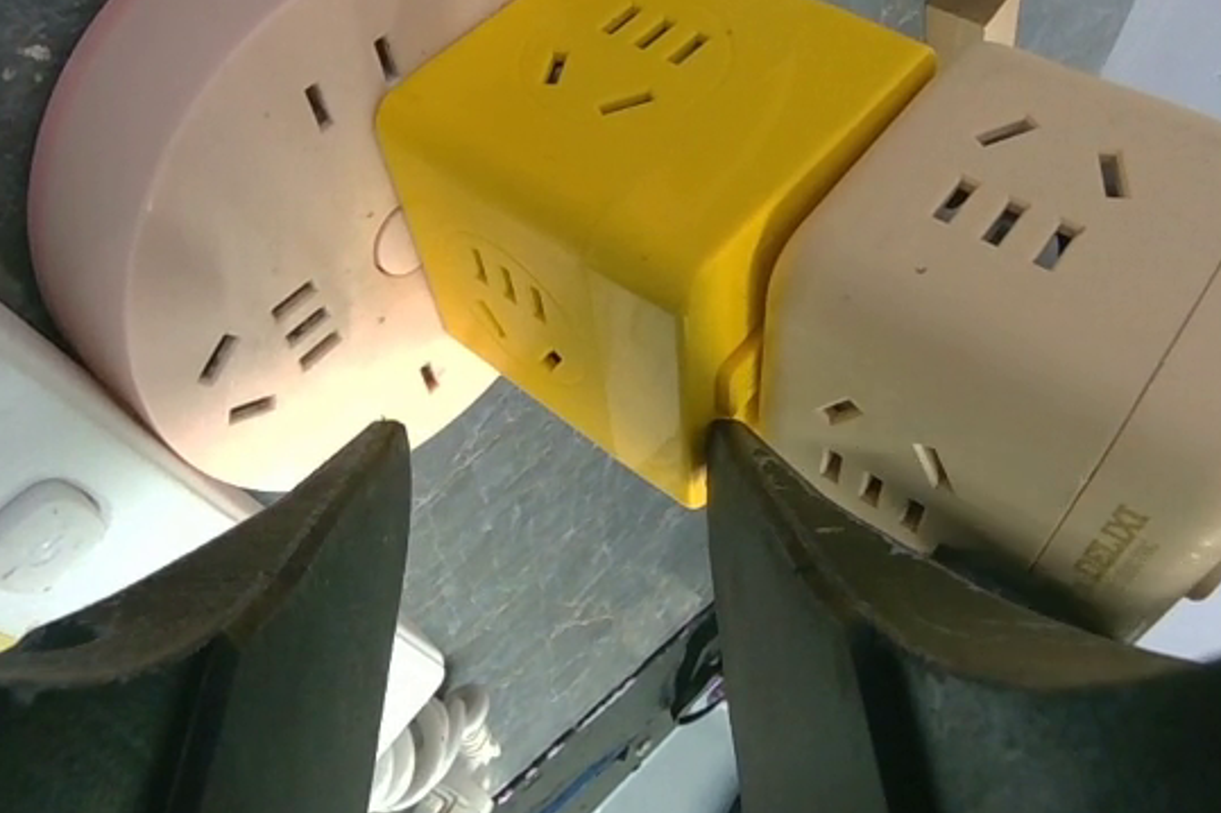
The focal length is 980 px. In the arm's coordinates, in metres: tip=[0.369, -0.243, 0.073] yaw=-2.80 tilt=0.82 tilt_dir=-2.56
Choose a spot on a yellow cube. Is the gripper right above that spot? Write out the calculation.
Yellow cube: pixel (624, 137)
Where the gripper would land: (392, 319)
Offset right in the picture ~ 0.017 m
Offset up in the picture ~ 0.043 m
Picture right, in the arm's axes = (cos(yaw), sin(yaw)) = (cos(-2.80), sin(-2.80)) = (-0.942, -0.335)
Picture up, in the arm's axes = (-sin(yaw), cos(yaw)) = (0.335, -0.942)
Move = offset right * picture right + offset up * picture up = 0.017 * (-0.942, -0.335) + 0.043 * (0.335, -0.942) = (-0.002, -0.046) m
Goal = tip + move = (0.369, -0.243) + (-0.002, -0.046) = (0.367, -0.289) m
Length of the move = sqrt((-0.002)**2 + (-0.046)**2) = 0.046 m
Lined up (within 0.02 m)? 0.046 >= 0.02, so no
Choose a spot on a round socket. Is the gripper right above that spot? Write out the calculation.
Round socket: pixel (211, 195)
Where the gripper would land: (392, 319)
Offset right in the picture ~ -0.025 m
Offset up in the picture ~ 0.039 m
Picture right, in the arm's axes = (cos(yaw), sin(yaw)) = (cos(-2.80), sin(-2.80)) = (-0.942, -0.335)
Picture up, in the arm's axes = (-sin(yaw), cos(yaw)) = (0.335, -0.942)
Move = offset right * picture right + offset up * picture up = -0.025 * (-0.942, -0.335) + 0.039 * (0.335, -0.942) = (0.037, -0.028) m
Goal = tip + move = (0.369, -0.243) + (0.037, -0.028) = (0.406, -0.271) m
Length of the move = sqrt(0.037**2 + (-0.028)**2) = 0.046 m
Lined up (within 0.02 m)? 0.046 >= 0.02, so no
